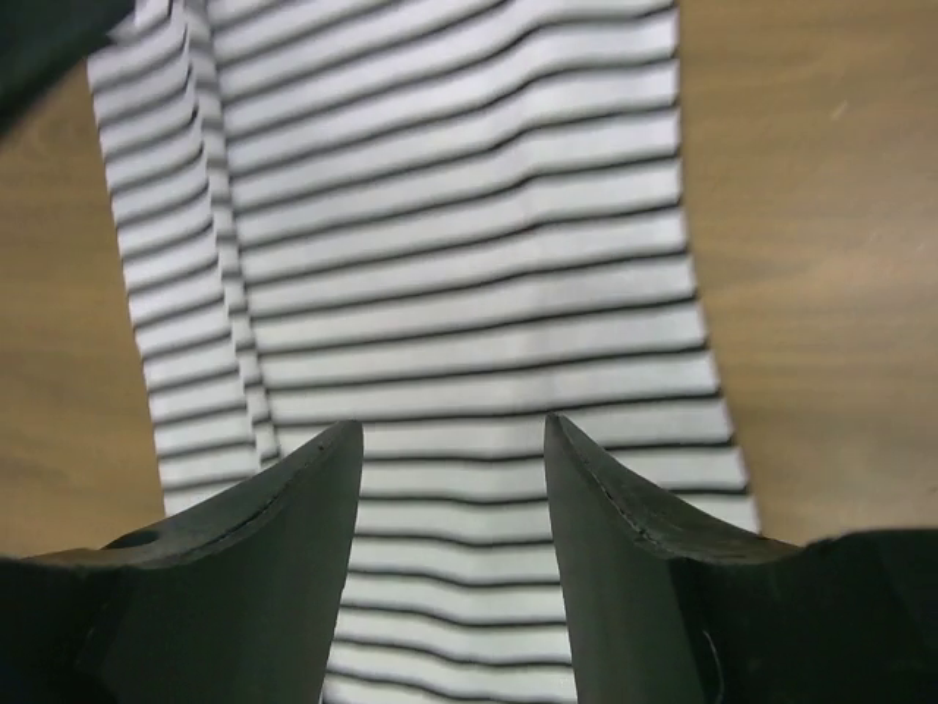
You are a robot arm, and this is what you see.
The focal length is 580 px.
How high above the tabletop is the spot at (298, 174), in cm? 0.0
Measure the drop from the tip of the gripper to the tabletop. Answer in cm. 10.1
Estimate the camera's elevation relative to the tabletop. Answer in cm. 23.5
